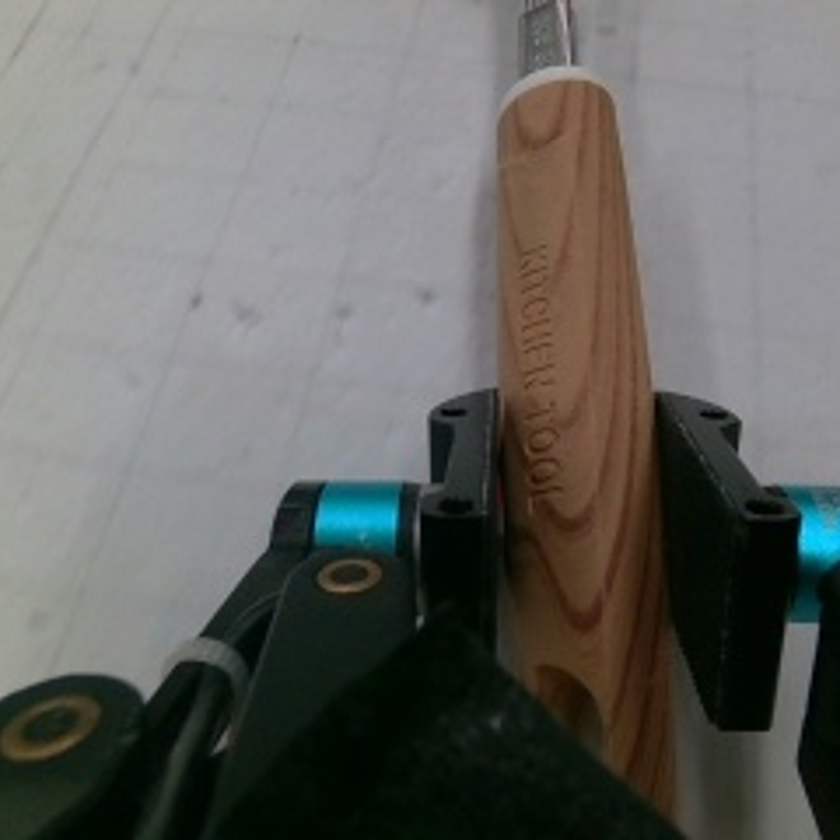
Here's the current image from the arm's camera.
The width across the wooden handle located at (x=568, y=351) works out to 1.7cm.
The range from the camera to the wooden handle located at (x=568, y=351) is 8.9cm.
